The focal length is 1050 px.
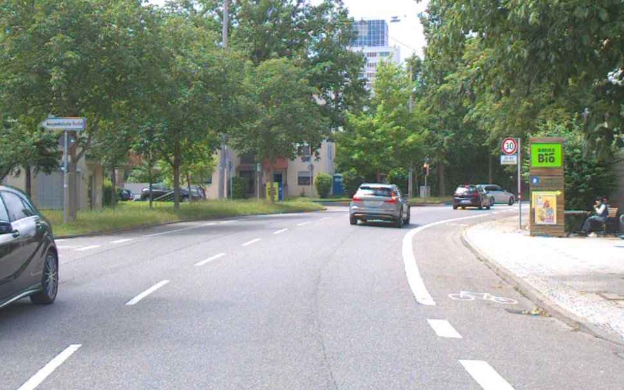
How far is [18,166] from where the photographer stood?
40.7m

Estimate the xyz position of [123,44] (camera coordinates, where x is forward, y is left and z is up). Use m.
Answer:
(33.49, 6.09, 4.65)

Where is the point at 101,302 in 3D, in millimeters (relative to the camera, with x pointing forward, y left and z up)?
(13333, 2697, -1309)

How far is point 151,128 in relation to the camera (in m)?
41.6

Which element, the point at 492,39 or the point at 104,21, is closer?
the point at 492,39

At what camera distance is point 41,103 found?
1236 inches

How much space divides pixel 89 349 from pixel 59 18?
80.2 ft

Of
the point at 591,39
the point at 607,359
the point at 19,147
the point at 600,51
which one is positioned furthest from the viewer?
the point at 19,147

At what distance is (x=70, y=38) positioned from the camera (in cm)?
3087

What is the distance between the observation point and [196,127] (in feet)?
140

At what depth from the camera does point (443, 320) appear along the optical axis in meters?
12.6

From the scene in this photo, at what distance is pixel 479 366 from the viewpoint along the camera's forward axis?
920 cm

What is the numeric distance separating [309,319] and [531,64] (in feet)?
22.4

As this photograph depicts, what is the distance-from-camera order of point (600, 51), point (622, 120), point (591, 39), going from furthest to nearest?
point (600, 51) → point (622, 120) → point (591, 39)

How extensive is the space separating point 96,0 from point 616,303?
72.1ft

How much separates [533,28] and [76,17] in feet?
57.8

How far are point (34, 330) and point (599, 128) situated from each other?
10590 millimetres

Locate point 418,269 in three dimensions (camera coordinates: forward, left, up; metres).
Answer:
(20.41, -2.05, -1.36)

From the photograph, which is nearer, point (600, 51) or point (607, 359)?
point (607, 359)

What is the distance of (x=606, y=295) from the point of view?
51.9ft

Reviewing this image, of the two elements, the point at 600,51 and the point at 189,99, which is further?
the point at 189,99

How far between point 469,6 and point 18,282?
8.97 metres

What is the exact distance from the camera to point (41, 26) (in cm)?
2980
